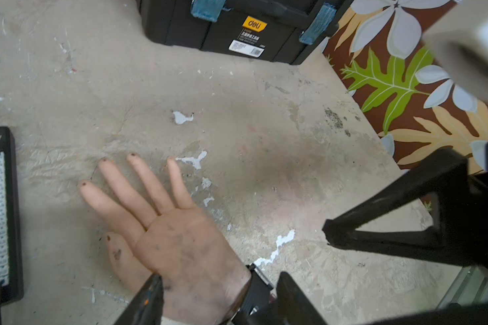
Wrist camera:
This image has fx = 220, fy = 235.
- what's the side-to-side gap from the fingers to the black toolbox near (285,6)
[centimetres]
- Right by 11.2 cm.
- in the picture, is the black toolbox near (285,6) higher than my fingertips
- Yes.
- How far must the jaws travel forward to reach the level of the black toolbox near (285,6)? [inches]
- Around 15.9 in.
